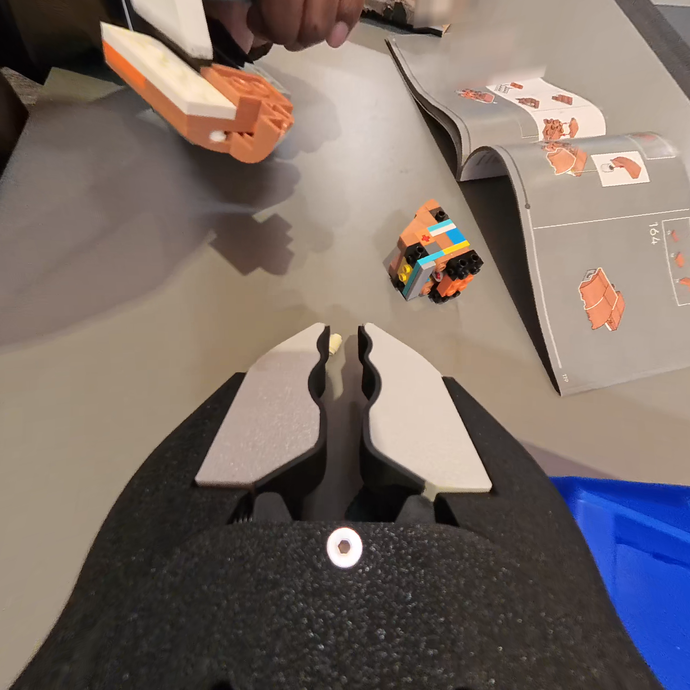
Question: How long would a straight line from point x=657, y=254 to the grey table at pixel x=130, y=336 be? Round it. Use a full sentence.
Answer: Between point x=657, y=254 and the grey table at pixel x=130, y=336, the distance is 13 in.

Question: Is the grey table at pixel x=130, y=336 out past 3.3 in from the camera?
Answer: yes

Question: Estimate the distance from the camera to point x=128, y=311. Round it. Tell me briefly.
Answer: The camera is separated from point x=128, y=311 by 6 in.

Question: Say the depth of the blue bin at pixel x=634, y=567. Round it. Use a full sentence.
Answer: The estimated depth of the blue bin at pixel x=634, y=567 from the camera is 5 in.

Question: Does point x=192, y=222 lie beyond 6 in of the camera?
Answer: yes

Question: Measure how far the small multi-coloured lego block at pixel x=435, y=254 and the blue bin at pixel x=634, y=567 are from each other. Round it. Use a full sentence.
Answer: The real-world distance between the small multi-coloured lego block at pixel x=435, y=254 and the blue bin at pixel x=634, y=567 is approximately 7 in.

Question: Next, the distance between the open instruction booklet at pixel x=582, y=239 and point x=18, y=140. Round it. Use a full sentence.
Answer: The distance from the open instruction booklet at pixel x=582, y=239 to point x=18, y=140 is 15 in.

